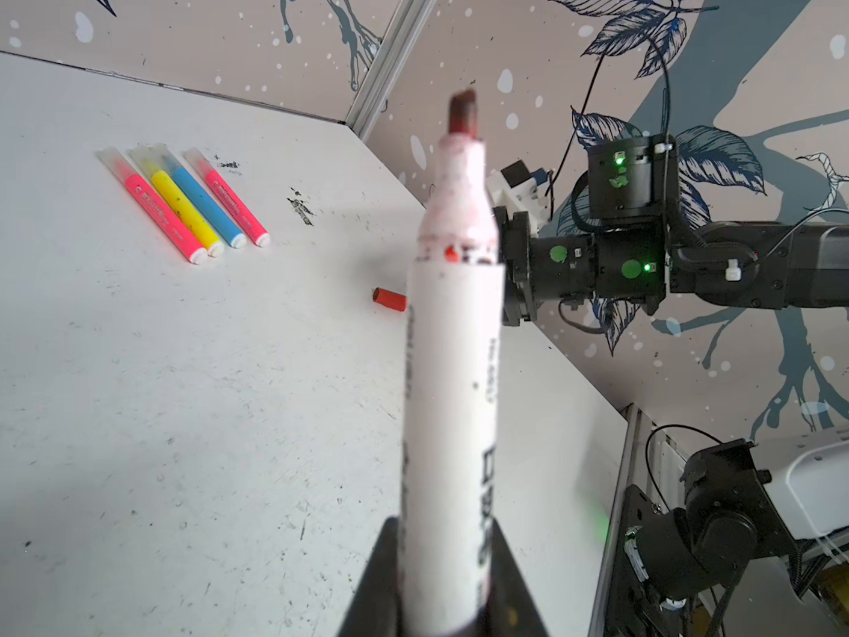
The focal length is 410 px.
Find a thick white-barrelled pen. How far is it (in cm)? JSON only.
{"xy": [458, 271], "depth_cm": 5.8}
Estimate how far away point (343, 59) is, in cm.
72.7
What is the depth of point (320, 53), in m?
0.69
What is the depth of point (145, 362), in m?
0.27
